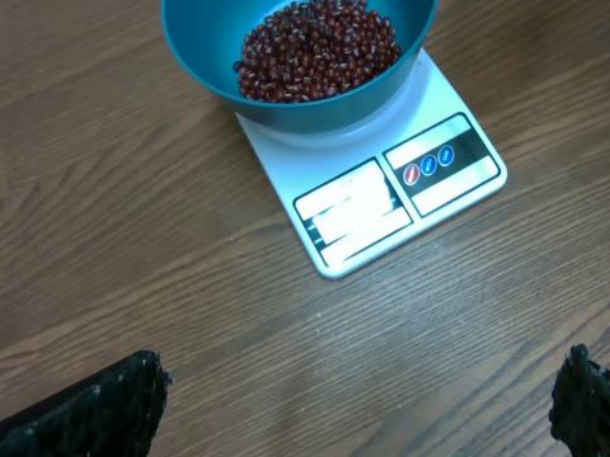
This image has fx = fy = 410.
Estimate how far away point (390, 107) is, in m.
0.289
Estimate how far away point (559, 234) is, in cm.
29.3
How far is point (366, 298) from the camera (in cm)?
28.8
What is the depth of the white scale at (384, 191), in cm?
30.0
